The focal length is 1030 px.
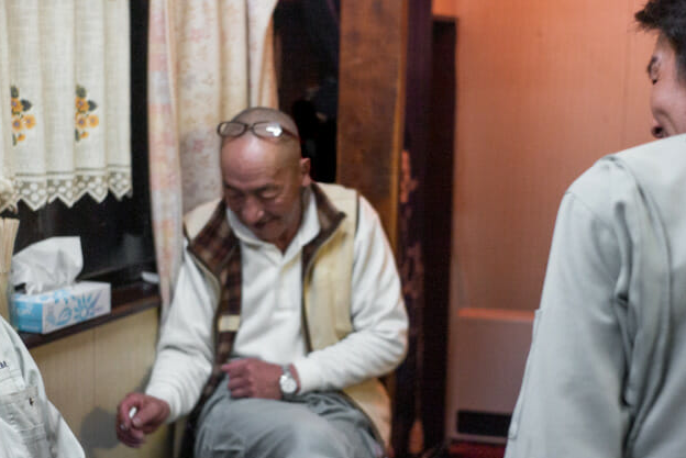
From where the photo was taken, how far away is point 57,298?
2410mm

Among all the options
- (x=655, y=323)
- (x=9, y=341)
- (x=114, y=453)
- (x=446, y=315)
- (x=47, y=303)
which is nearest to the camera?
(x=655, y=323)

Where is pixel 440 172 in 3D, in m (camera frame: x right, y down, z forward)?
(0.44, -0.25, 4.67)

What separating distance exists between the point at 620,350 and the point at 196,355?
74.9 inches

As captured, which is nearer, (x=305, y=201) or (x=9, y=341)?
(x=9, y=341)

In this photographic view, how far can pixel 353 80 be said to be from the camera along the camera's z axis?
321 centimetres

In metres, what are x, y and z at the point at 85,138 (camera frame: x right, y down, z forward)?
(-0.65, -0.22, 2.62)

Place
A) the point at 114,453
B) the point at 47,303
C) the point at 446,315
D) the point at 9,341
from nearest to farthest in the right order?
1. the point at 9,341
2. the point at 47,303
3. the point at 114,453
4. the point at 446,315

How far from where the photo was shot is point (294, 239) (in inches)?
115

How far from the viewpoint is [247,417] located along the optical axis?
8.84 ft

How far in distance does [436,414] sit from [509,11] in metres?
1.82

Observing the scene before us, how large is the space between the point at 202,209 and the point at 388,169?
0.61 meters

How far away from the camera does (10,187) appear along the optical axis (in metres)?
2.30

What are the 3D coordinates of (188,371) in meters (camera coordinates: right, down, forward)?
(-0.42, 0.39, 2.80)

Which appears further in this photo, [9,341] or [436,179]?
[436,179]

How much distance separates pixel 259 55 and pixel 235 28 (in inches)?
4.3

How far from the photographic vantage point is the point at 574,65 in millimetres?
4597

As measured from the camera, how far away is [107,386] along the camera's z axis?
276cm

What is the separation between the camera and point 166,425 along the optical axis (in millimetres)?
3037

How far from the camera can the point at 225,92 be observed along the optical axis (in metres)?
3.17

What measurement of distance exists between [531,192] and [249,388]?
2327 mm

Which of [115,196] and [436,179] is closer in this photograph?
[115,196]

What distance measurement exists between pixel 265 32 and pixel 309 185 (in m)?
0.54
